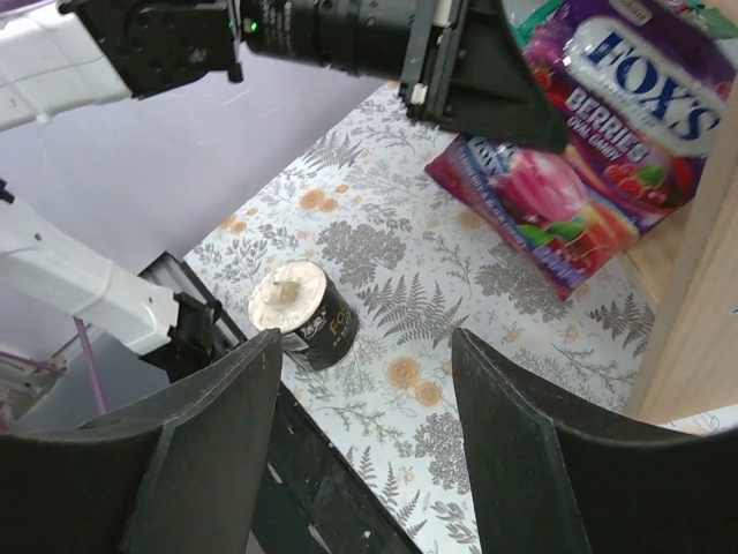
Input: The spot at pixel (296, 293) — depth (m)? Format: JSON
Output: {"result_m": 0.512}
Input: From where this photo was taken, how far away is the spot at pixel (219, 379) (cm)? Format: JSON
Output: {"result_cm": 9.8}
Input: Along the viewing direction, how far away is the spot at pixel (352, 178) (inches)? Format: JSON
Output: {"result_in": 29.9}
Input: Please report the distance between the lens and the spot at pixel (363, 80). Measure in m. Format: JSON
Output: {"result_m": 0.902}
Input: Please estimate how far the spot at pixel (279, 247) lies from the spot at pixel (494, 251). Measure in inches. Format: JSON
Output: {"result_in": 13.2}
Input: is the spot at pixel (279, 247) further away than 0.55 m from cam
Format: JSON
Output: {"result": true}
